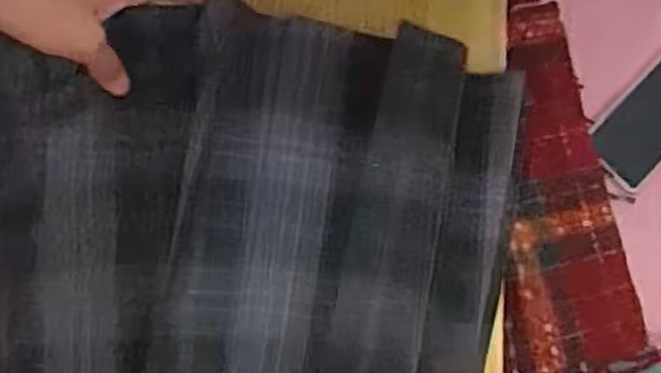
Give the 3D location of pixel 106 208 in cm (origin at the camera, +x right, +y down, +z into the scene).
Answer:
(-12.7, 1.2, 44.9)

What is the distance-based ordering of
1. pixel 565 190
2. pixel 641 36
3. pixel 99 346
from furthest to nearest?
pixel 641 36 → pixel 565 190 → pixel 99 346

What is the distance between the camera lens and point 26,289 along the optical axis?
1.450 ft

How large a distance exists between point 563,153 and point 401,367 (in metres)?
0.38

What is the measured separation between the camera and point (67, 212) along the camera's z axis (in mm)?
447

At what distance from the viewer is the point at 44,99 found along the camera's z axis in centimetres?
44.3

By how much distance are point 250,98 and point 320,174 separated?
0.06m

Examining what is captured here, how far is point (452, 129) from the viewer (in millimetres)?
461

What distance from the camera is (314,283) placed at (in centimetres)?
44.8

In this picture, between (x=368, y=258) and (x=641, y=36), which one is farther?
(x=641, y=36)

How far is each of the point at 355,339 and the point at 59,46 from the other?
8.61 inches

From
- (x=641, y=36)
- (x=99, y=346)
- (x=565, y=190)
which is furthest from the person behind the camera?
(x=641, y=36)

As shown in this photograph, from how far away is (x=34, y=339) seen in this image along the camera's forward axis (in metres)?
0.43

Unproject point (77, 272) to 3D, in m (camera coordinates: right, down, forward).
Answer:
(-0.143, 0.048, 0.444)

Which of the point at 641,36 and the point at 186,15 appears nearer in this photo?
the point at 186,15

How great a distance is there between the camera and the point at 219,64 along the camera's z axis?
1.500 ft

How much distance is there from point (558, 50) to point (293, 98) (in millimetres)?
357

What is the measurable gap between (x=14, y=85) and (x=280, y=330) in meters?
0.20

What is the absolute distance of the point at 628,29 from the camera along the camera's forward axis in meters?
0.83

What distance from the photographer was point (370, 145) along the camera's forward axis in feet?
1.51

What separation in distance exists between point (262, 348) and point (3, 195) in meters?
0.17

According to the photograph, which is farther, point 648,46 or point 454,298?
point 648,46

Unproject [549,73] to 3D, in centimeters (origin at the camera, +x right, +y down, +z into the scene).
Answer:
(20.0, -10.4, 73.3)
